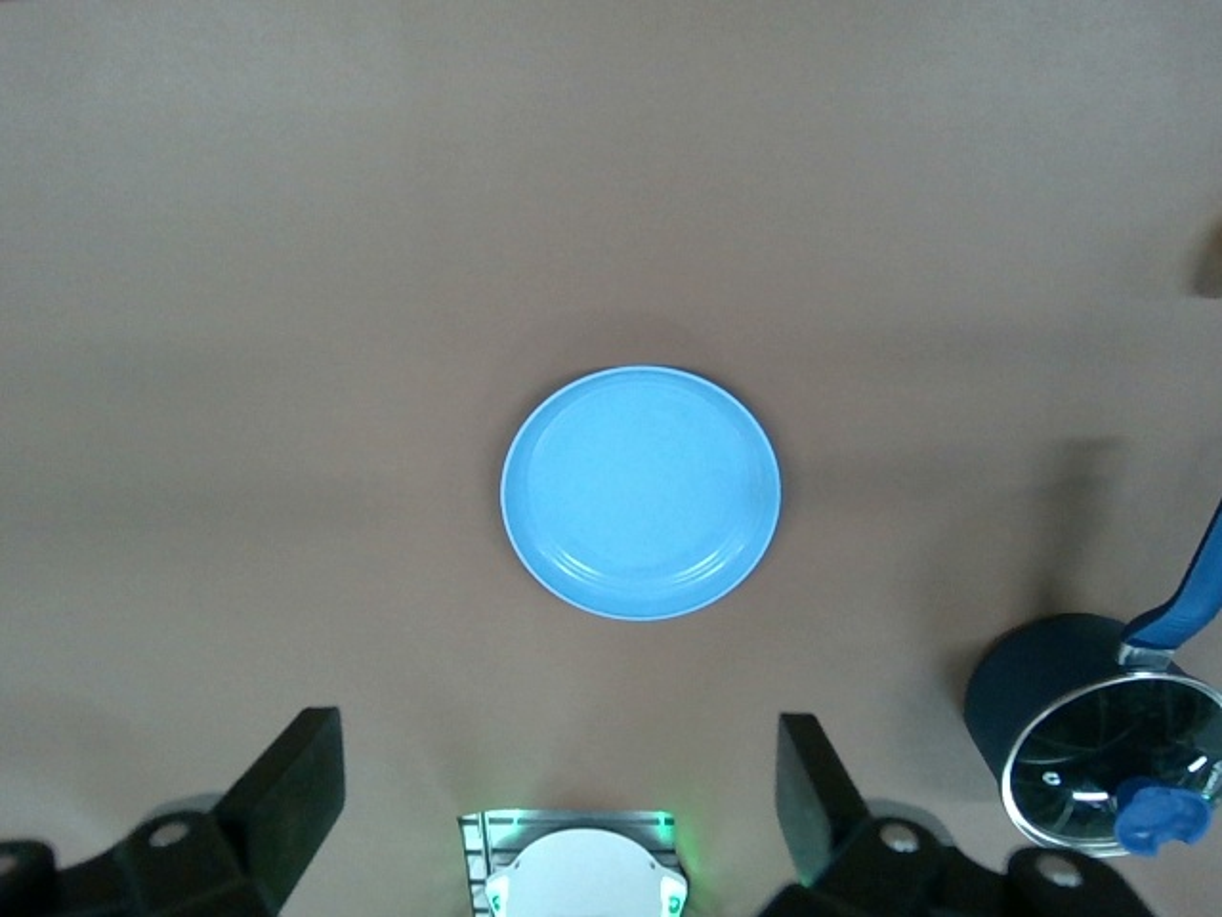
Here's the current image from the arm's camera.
1. Judging by the image, how wide do you think the blue plate at (642,478) is? (in inches) Tell me briefly.
I'd estimate 7.9 in.
